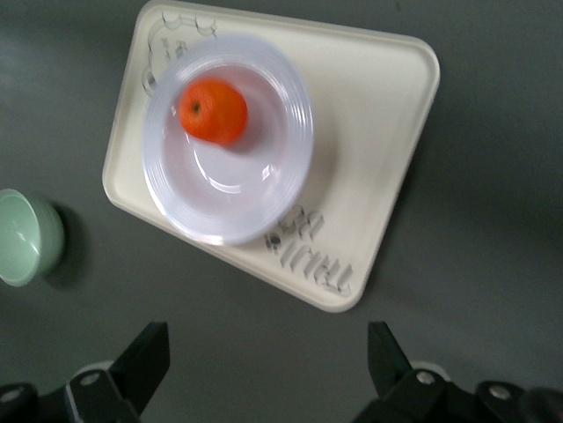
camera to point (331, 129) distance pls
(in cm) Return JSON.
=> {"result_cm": 34.8}
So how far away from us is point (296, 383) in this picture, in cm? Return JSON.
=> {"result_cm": 37.3}
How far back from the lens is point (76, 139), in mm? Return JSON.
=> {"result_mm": 513}
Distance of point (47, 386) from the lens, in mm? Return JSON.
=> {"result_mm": 557}
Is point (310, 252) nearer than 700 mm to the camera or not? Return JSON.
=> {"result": true}
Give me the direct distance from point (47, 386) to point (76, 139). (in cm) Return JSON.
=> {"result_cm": 40.7}
